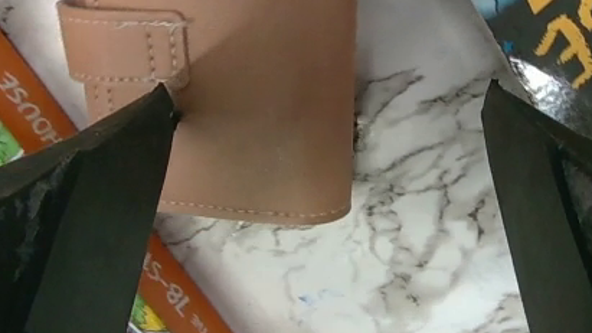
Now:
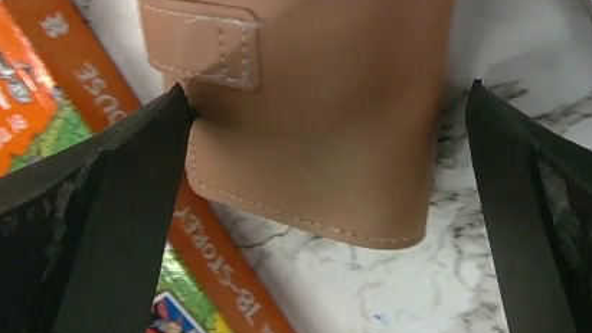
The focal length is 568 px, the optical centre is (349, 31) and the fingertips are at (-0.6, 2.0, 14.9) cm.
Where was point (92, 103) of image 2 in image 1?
[15, 111]
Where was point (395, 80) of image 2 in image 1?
[315, 70]
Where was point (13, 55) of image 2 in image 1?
out of view
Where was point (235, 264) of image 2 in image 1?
[163, 260]
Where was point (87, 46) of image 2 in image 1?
[6, 57]
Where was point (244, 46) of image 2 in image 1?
[172, 47]
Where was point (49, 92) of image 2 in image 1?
out of view
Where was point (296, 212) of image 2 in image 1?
[228, 204]
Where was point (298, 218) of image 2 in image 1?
[231, 209]
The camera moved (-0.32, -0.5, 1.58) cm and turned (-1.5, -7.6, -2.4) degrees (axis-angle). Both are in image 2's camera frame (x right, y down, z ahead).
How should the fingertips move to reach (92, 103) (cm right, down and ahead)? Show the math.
Match in image 1: (15, 111)
Lens distortion: small
Without the rotation = (15, 111) rotated by (1.5, 7.6, 2.4) degrees = (108, 80)
Shift in y = 80 - 103 = -23 px
Pixels from centre = 80 - 31 = 49 px
Depth = (focal length * move down - pixels from centre * move ahead) / shift = (568 * (-0.5) - 49 * 1.58) / (-23) = (-284 - 77.42) / (-23) = -361.42 / (-23) = 15.7 cm
Right of the camera = (x - centre x) * depth / focal length = (92 - 349) * 15.7 / 568 = -7.1 cm
Down from the camera = (y - centre y) * depth / focal length = (103 - 31) * 15.7 / 568 = 2.0 cm
From the fingertips = (right, down, depth) - fingertips = (-7.1, 2.0, 15.7) - (-0.6, 2.0, 14.9) = (-6.5, 0.0, 0.8) cm
Between the fingers? no
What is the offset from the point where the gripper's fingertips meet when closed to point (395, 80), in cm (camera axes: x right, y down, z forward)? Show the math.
Match in image 1: (315, 70)
Lens distortion: small
Without the rotation = (315, 70) rotated by (1.5, 7.6, 2.4) degrees = (389, 55)
Shift in y = 55 - 80 = -25 px
Pixels from centre = 55 - 31 = 24 px
Depth = (focal length * move down - pixels from centre * move ahead) / shift = (568 * (-0.5) - 24 * 1.58) / (-25) = (-284 - 37.92) / (-25) = -321.92 / (-25) = 12.9 cm
Right of the camera = (x - centre x) * depth / focal length = (395 - 349) * 12.9 / 568 = 1.0 cm
Down from the camera = (y - centre y) * depth / focal length = (80 - 31) * 12.9 / 568 = 1.1 cm
From the fingertips = (right, down, depth) - fingertips = (1.0, 1.1, 12.9) - (-0.6, 2.0, 14.9) = (1.6, -0.9, -2.0) cm
Between the fingers? no
